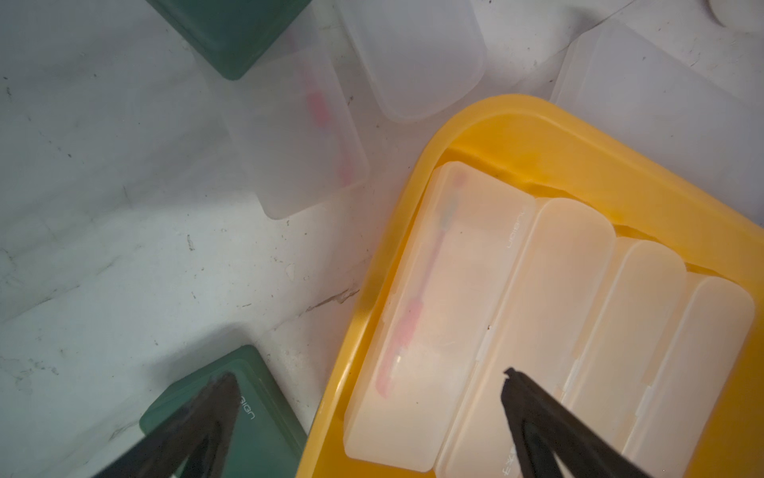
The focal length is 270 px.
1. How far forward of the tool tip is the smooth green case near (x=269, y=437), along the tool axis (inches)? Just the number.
1.4
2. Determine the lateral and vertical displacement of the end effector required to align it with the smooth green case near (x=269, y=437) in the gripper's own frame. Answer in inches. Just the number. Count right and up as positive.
-2.7, -3.8
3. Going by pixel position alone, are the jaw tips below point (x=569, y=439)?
no
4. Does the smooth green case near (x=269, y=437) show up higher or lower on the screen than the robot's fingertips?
lower
